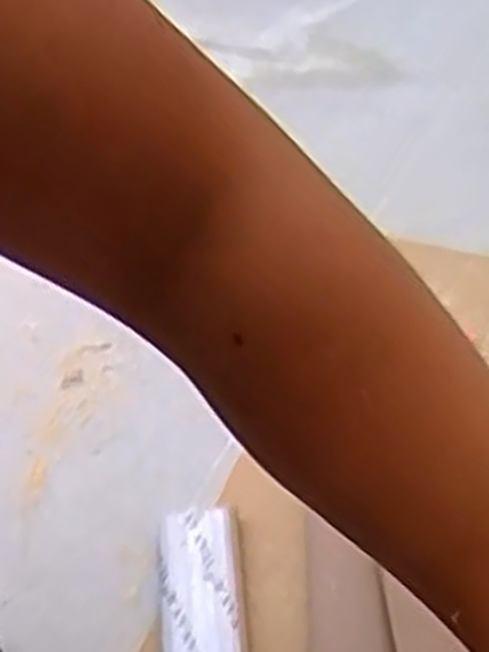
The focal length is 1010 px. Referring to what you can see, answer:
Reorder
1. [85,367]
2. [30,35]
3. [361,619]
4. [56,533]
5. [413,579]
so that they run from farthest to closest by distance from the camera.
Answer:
[85,367] → [56,533] → [361,619] → [413,579] → [30,35]

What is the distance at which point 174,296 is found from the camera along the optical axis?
1.066 ft

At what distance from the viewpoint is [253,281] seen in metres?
0.323

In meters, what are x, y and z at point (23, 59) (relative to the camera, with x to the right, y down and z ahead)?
(-0.060, -0.072, 0.304)

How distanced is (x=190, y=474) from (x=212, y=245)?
1.153ft

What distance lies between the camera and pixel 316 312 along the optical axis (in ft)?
1.052

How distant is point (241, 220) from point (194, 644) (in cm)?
31.3

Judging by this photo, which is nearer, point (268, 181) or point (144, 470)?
point (268, 181)

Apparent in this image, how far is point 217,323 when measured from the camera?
0.326 meters

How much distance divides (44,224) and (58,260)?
11 mm

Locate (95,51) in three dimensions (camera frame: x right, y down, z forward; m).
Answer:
(-0.041, -0.076, 0.307)

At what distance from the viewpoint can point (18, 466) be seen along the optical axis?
69.7cm

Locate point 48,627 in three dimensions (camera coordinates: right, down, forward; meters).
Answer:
(-0.114, 0.176, 0.587)

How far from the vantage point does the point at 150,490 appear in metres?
0.654

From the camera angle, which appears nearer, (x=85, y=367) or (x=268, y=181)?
(x=268, y=181)

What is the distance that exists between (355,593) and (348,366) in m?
0.283

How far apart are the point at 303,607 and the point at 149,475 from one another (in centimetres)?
14.3

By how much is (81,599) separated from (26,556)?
57 millimetres

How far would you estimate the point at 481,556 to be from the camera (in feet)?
1.035

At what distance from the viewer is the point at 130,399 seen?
0.710 metres

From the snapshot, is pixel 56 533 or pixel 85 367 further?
pixel 85 367

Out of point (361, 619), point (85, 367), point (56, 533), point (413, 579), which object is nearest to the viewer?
point (413, 579)

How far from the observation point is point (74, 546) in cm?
63.9
